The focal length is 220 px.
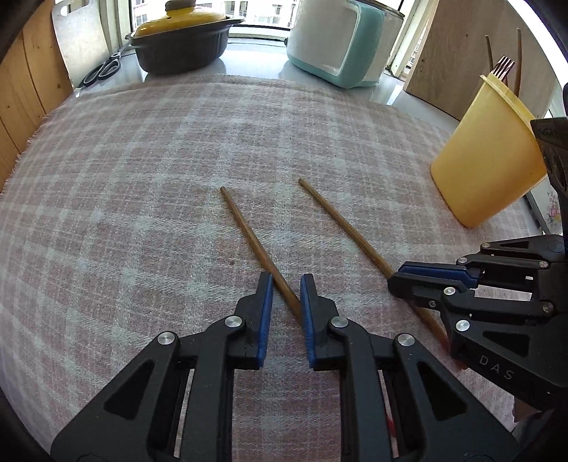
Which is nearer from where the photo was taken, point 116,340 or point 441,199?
point 116,340

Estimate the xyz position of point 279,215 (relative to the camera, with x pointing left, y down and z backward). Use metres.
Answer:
(0.003, -0.006, -0.151)

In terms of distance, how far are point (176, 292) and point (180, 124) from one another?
6.22 inches

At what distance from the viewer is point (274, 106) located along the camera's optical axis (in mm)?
214

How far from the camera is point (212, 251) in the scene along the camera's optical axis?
0.431 ft

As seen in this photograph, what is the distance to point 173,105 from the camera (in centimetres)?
19.5

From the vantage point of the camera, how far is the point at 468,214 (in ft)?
0.553

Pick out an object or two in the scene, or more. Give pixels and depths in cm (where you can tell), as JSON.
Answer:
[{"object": "table", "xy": [124, 199], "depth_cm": 13.6}, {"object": "yellow utensil holder", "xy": [486, 160]}]

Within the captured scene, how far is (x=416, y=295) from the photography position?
4.26 inches

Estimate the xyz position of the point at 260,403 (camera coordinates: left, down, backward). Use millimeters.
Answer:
(14, 101, -93)

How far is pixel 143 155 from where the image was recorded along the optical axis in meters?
0.158

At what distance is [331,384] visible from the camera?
103 mm

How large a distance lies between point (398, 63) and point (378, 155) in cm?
37.2

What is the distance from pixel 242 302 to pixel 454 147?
0.236 m

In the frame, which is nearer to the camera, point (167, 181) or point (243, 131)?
point (167, 181)

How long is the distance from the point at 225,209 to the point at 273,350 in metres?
0.096

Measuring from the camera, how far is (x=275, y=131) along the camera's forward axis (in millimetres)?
192

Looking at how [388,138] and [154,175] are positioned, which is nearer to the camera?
[154,175]
